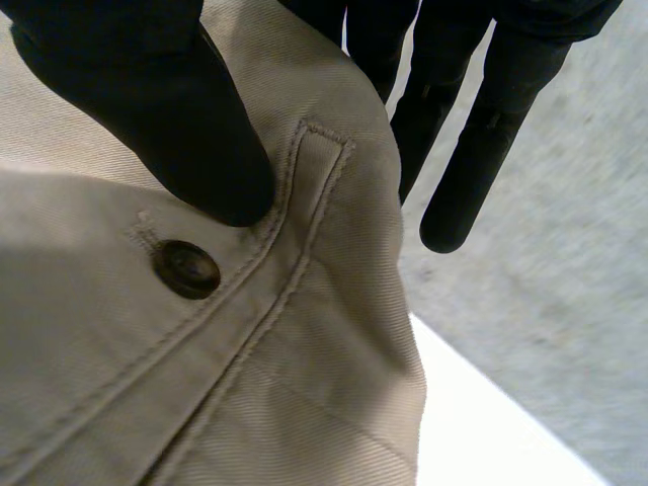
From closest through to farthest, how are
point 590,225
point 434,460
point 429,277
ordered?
point 434,460 < point 590,225 < point 429,277

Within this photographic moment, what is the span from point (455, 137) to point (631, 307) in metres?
0.354

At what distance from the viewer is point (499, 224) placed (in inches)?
24.81

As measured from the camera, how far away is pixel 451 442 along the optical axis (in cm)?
47.2

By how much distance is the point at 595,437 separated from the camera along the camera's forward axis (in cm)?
60.2

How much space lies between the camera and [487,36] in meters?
0.604

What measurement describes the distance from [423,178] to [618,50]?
1.012 feet

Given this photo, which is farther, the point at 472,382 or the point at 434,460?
the point at 472,382

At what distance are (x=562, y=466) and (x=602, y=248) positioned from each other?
31.8cm

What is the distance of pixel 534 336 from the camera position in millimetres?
626

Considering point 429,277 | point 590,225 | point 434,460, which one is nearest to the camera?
point 434,460

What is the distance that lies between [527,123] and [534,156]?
51 millimetres

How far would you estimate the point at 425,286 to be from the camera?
0.701m

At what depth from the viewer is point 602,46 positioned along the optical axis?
0.539m

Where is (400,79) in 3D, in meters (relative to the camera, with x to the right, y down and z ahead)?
(0.137, -0.274, 0.679)

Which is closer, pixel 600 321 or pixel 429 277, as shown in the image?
pixel 600 321

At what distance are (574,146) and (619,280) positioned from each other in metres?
0.203

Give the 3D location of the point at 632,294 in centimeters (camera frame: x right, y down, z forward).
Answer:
(44.0, 7.7, 55.8)

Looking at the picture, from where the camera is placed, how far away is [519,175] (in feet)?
1.995

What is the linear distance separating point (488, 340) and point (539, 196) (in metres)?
0.246

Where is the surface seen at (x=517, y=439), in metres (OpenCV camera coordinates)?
(0.279, 0.283, 0.558)

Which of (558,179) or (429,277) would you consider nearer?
(558,179)

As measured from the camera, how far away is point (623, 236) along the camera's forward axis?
555 millimetres
